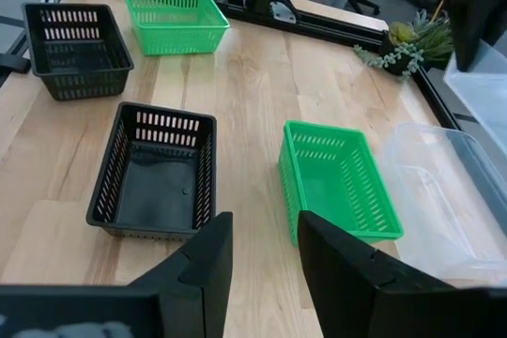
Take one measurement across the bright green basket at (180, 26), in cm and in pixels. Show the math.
Real size: about 14.1 cm
Edge pixels: (133, 27), (227, 27)
Apparent size = 227 - 133 = 94 px
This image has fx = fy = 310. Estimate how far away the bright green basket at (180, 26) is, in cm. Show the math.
Depth = focal length * real size / apparent size = 310 * 14.1 / 94 = 46.5 cm
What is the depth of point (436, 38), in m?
0.567
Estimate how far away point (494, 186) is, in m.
0.433
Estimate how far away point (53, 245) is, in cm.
28.5
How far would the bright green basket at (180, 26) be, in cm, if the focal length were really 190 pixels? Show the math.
Depth = focal length * real size / apparent size = 190 * 14.1 / 94 = 28.5 cm
